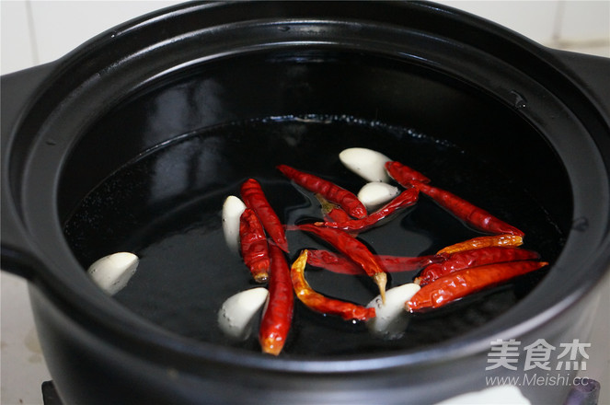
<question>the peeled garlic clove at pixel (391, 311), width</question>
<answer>about 1.6cm</answer>
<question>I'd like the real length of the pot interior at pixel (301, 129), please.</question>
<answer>about 22.1cm</answer>
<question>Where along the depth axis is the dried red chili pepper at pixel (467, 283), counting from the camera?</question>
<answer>about 48.1cm</answer>
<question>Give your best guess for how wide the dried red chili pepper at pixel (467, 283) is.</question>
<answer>about 0.9cm</answer>
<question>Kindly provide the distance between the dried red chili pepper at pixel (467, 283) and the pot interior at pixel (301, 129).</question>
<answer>about 13.8cm</answer>
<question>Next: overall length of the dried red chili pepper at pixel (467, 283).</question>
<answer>about 5.7cm</answer>
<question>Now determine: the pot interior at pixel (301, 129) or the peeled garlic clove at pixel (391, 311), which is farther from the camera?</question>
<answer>the pot interior</answer>
